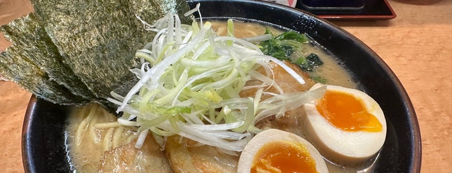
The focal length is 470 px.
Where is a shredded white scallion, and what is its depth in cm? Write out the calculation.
Location: (201, 85)
Opposite edges: (112, 93), (321, 93)
Size in the image = 321 - 112 = 209 px
Actual size ≈ 11.0 cm
Depth = focal length × actual size / size in the image = 470 × 11.0 / 209 = 24.7 cm
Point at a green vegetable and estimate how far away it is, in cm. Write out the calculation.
Location: (288, 49)
Opposite edges: (261, 41), (322, 63)
Size in the image = √((322 - 261)² + (63 - 41)²) = 65 px
Actual size ≈ 4.6 cm
Depth = focal length × actual size / size in the image = 470 × 4.6 / 65 = 33.3 cm
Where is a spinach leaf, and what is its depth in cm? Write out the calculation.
Location: (309, 62)
Opposite edges: (295, 63), (321, 61)
Size in the image = √((321 - 295)² + (63 - 61)²) = 26 px
Actual size ≈ 1.8 cm
Depth = focal length × actual size / size in the image = 470 × 1.8 / 26 = 32.5 cm
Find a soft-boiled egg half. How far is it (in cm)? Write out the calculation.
Location: (344, 124)
Opposite edges: (307, 103), (381, 147)
Size in the image = √((381 - 307)² + (147 - 103)²) = 86 px
Actual size ≈ 4.6 cm
Depth = focal length × actual size / size in the image = 470 × 4.6 / 86 = 25.1 cm
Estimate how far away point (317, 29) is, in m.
0.34
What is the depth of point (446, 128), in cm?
31.3
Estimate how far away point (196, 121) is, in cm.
24.1
